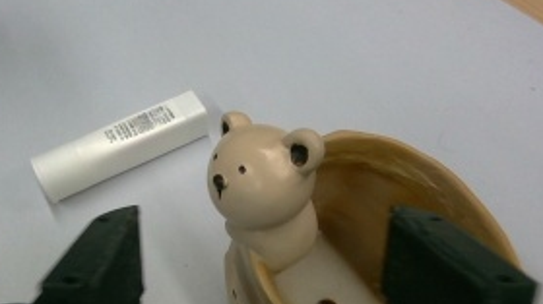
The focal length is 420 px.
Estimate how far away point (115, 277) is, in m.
0.078
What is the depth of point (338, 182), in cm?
14.2
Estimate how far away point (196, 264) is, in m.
0.194
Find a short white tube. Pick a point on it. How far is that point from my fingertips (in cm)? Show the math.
Where the fingertips would meet: at (259, 239), depth ≈ 11.2 cm
Short white tube: at (156, 130), depth ≈ 20.8 cm
Forward = object depth - fingertip depth = 20.8 - 11.2 = 9.6 cm
Right of the fingertips ≈ -4.3 cm
Down from the fingertips ≈ -4.7 cm
Total distance = √(forward² + right² + down²) = √(9.6² + (-4.3)² + (-4.7)²) = 11.5 cm
